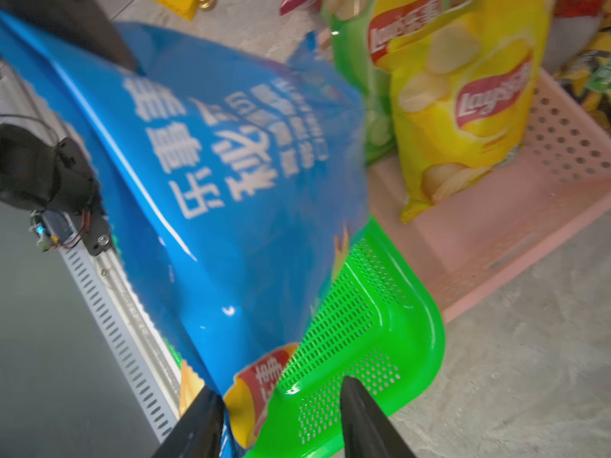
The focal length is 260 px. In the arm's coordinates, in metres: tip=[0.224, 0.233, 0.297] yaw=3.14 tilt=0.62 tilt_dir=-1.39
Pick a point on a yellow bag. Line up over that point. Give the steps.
Yellow bag: at (463, 67)
Going straight down, the gripper lands at: (284, 388)
Gap right in the image ≈ 0.145 m
Gap up in the image ≈ 0.218 m
Image right, in the arm's axes = (cos(yaw), sin(yaw)) = (cos(3.14), sin(3.14)) = (-1.000, 0.002)
Image up, in the arm's axes = (-sin(yaw), cos(yaw)) = (-0.002, -1.000)
Move = gap right × image right + gap up × image up = 0.145 × (-1.000, 0.002) + 0.218 × (-0.002, -1.000) = (-0.145, -0.218) m
Goal = tip + move = (0.224, 0.233) + (-0.145, -0.218) = (0.079, 0.015) m
Length of the move = √((-0.145)² + (-0.218)²) = 0.262 m
Already lined up (within 0.02 m)? 0.262 ≥ 0.02, so no
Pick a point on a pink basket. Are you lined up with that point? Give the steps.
Pink basket: at (480, 237)
Going straight down, the gripper lands at: (284, 388)
Gap right in the image ≈ 0.235 m
Gap up in the image ≈ 0.097 m
Image right, in the arm's axes = (cos(yaw), sin(yaw)) = (cos(3.14), sin(3.14)) = (-1.000, 0.002)
Image up, in the arm's axes = (-sin(yaw), cos(yaw)) = (-0.002, -1.000)
Move = gap right × image right + gap up × image up = 0.235 × (-1.000, 0.002) + 0.097 × (-0.002, -1.000) = (-0.235, -0.097) m
Goal = tip + move = (0.224, 0.233) + (-0.235, -0.097) = (-0.011, 0.136) m
Length of the move = √((-0.235)² + (-0.097)²) = 0.254 m
Lined up (within 0.02 m)? 0.254 ≥ 0.02, so no
